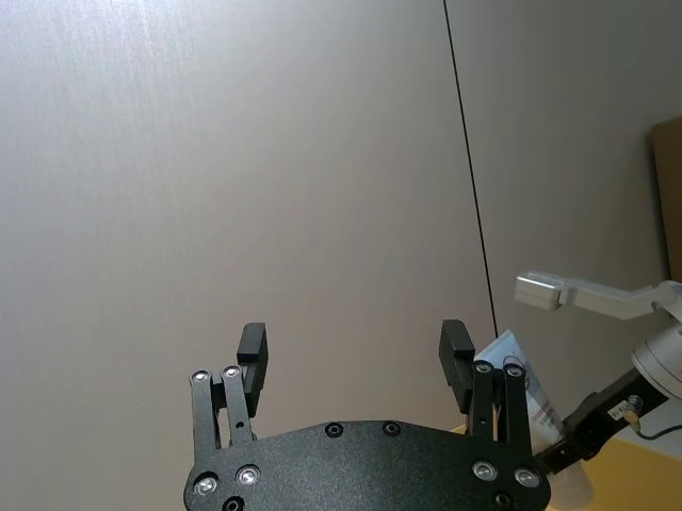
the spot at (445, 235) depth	22.4 inches
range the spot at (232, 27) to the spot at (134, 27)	4.0 inches
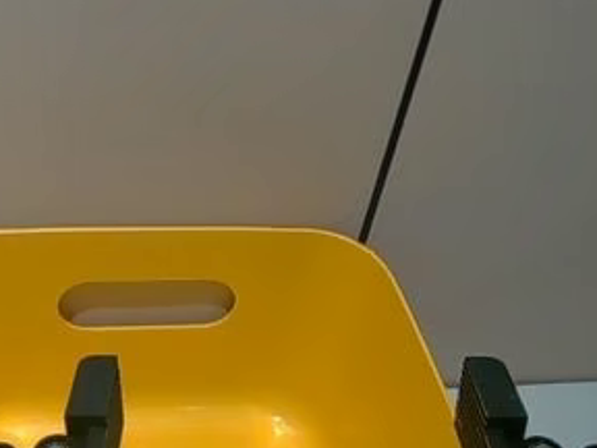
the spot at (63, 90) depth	11.6 inches
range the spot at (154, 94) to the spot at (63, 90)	1.3 inches
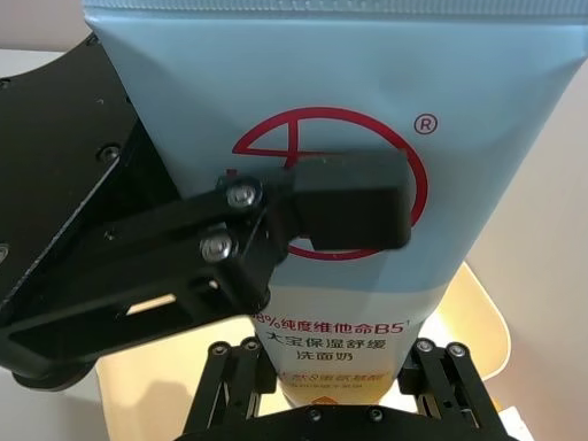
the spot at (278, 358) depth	5.5 inches
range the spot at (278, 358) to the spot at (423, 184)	3.2 inches
